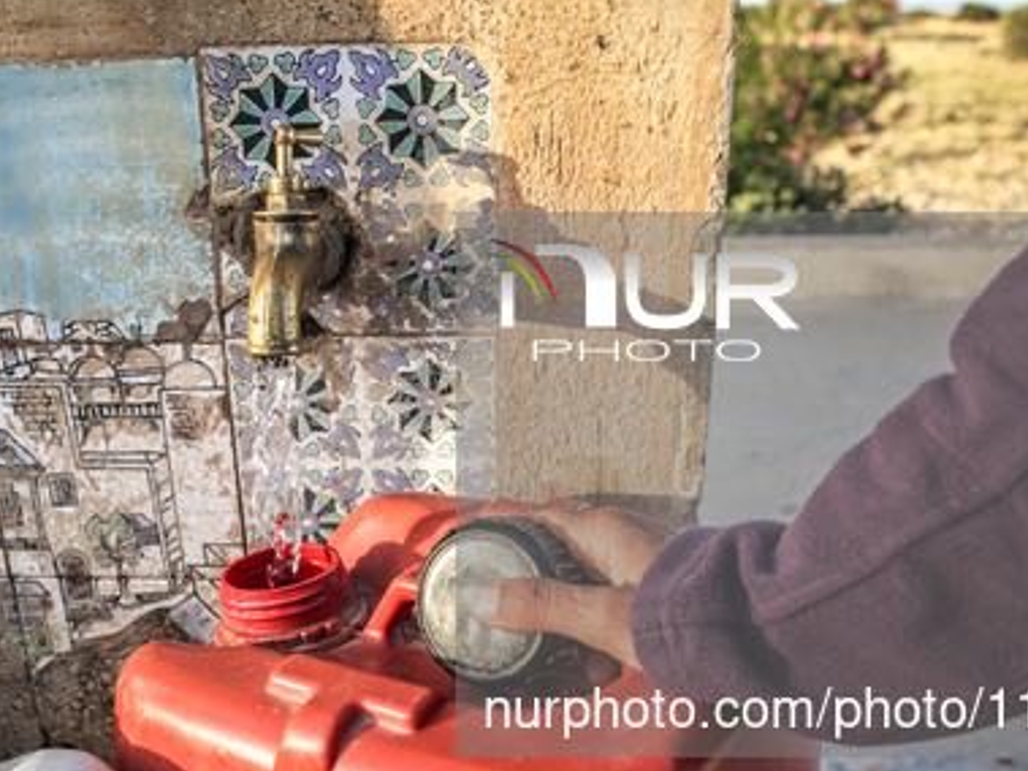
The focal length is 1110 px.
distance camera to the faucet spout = 624 mm
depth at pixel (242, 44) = 645 mm
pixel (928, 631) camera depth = 399 mm
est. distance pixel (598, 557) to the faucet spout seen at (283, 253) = 243 mm
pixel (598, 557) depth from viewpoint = 587 mm
